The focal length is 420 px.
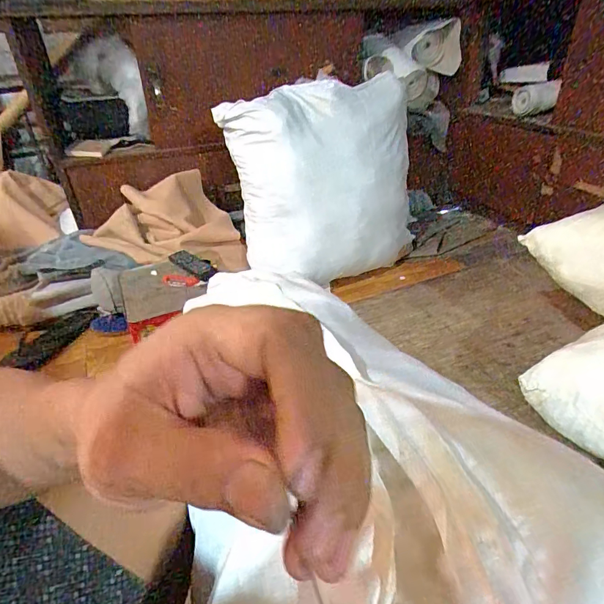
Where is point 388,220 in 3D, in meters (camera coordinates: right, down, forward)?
(0.257, -0.242, 1.250)

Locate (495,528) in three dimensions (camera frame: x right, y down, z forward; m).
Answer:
(0.091, 0.107, 0.199)

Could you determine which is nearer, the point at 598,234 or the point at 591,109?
the point at 598,234

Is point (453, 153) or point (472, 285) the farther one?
point (453, 153)

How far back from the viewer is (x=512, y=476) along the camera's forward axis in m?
0.229

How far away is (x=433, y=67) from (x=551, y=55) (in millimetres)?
380

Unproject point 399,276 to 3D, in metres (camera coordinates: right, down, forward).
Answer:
(0.312, -0.081, 1.347)

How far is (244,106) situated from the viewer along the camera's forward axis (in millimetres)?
1042

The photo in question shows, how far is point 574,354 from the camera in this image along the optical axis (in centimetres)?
77.1

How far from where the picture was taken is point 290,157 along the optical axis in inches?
41.70

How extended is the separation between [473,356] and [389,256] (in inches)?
18.22

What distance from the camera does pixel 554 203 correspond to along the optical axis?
4.843 ft

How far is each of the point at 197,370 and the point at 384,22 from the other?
142.9 cm

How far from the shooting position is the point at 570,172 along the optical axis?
144.2 centimetres

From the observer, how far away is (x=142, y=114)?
1.511m

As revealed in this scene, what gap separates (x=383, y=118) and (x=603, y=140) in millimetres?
778

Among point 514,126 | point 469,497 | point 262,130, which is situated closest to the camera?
point 469,497

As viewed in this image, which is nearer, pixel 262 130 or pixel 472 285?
pixel 262 130

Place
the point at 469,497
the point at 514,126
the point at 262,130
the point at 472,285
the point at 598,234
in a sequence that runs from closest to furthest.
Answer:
the point at 469,497 → the point at 598,234 → the point at 262,130 → the point at 472,285 → the point at 514,126

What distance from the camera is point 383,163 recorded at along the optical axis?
1173 mm

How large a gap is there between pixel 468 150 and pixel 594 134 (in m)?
0.398

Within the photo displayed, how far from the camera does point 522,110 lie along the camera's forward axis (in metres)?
1.442

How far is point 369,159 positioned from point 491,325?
0.552 m
